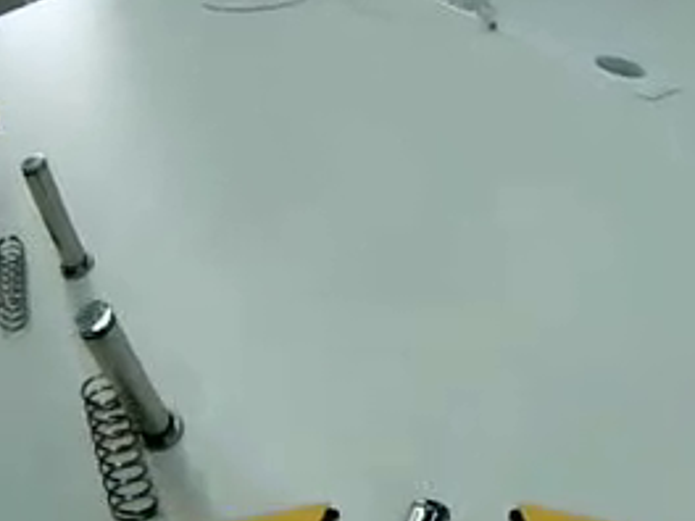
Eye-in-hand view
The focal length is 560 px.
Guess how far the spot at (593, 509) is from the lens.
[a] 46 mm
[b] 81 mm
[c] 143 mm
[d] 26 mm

[c] 143 mm

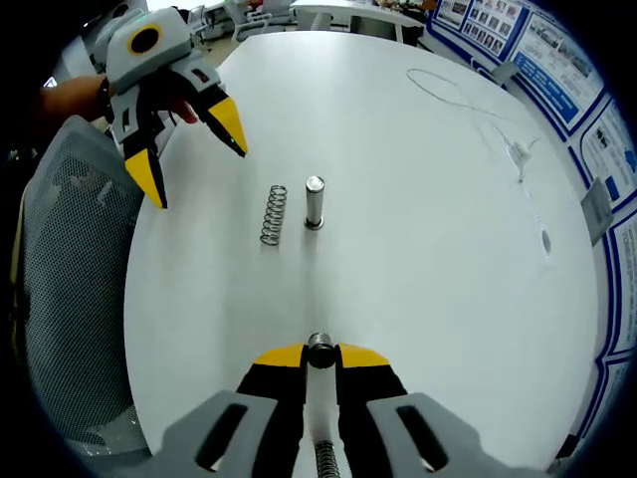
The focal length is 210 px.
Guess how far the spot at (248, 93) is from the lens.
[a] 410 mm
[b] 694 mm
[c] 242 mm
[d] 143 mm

[c] 242 mm

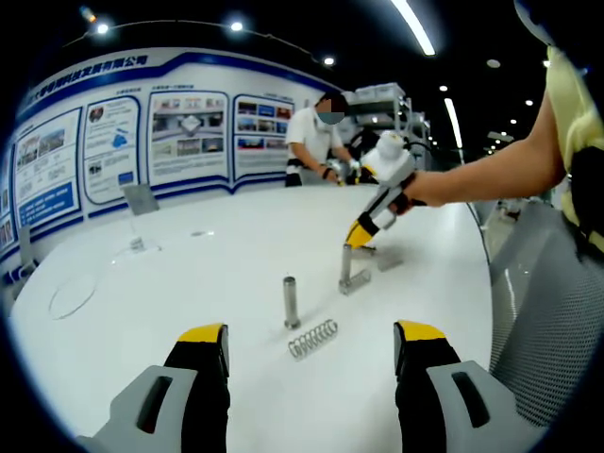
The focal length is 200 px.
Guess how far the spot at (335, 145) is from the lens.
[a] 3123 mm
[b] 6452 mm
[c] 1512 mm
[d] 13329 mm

[c] 1512 mm

